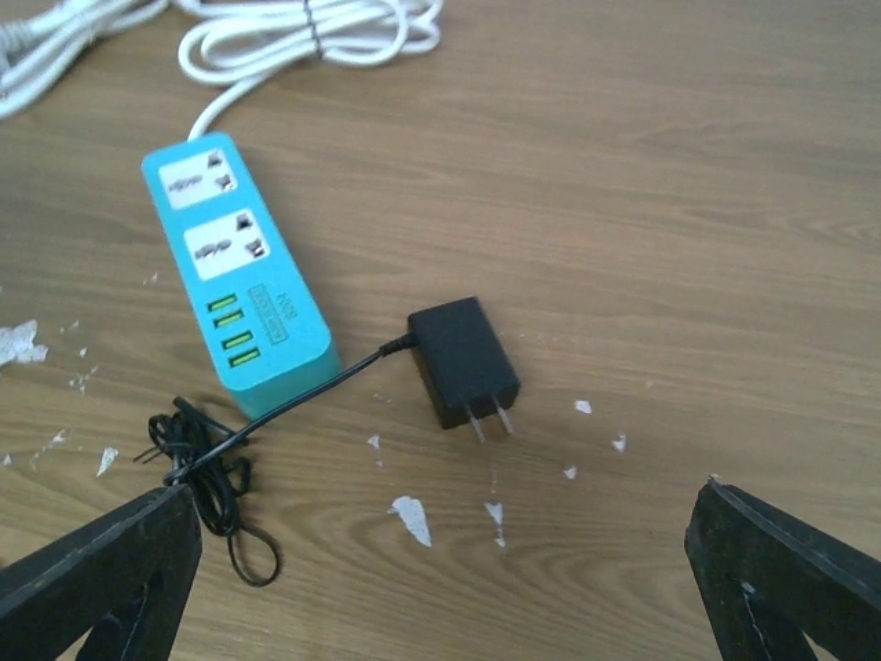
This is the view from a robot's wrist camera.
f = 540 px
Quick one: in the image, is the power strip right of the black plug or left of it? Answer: Left
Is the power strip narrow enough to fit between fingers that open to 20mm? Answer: No
